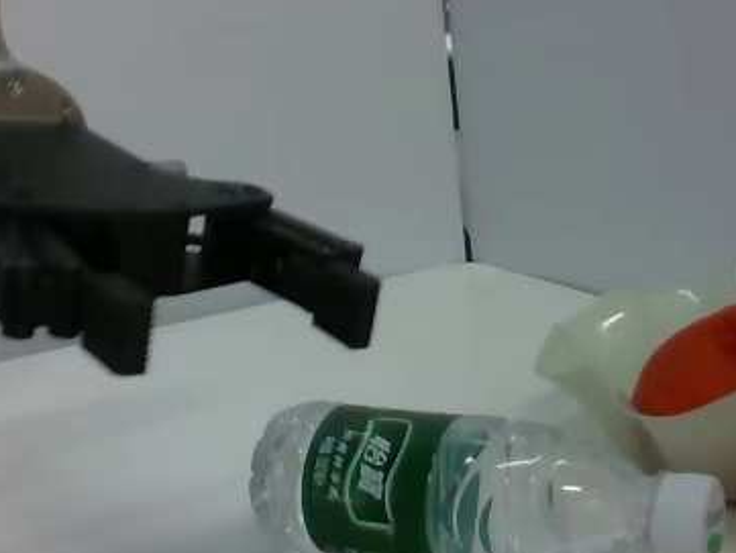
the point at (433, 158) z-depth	0.959 m.
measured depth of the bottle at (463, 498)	0.434 m.
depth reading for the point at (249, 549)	0.511 m.
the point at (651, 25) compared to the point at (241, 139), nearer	The point at (651, 25).
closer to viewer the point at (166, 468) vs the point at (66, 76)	The point at (166, 468).
